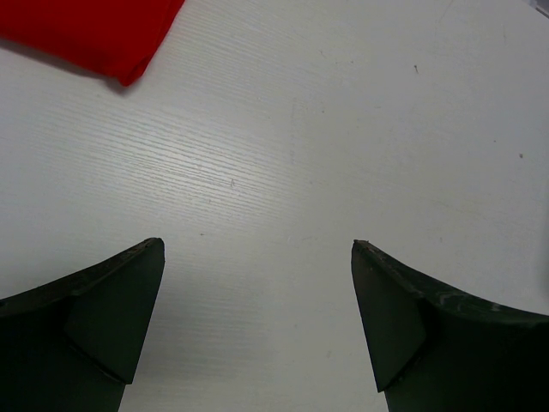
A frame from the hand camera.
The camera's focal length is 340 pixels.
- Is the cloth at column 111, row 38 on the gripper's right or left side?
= left
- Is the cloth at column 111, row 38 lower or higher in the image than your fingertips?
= higher
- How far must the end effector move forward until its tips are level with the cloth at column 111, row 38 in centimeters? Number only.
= 16.6
